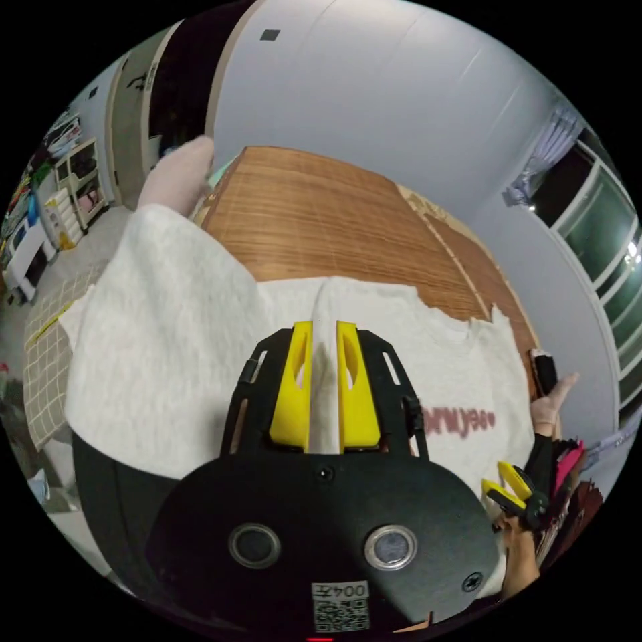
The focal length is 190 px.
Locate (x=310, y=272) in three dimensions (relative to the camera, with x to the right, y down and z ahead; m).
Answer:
(-0.026, -0.099, 0.332)

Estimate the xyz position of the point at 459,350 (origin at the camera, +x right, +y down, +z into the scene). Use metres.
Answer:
(0.319, 0.054, 0.378)

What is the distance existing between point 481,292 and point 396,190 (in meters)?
0.711

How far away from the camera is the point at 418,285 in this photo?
0.439 meters

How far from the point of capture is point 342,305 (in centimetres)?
30.9

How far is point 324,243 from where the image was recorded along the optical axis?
1.286 feet

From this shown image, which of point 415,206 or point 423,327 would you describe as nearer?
point 423,327

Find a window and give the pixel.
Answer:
[602,221]

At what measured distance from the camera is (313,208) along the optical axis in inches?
18.16

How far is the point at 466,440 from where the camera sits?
10.71 inches

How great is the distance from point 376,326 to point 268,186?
1.692ft

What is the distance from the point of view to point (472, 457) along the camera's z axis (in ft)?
0.842

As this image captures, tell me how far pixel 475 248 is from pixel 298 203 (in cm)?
121.7

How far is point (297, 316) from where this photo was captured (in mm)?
273

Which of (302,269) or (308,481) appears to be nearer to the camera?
(308,481)

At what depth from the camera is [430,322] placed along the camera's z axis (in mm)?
381

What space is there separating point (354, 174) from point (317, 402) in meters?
1.042

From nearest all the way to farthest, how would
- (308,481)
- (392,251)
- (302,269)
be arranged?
(308,481) < (302,269) < (392,251)
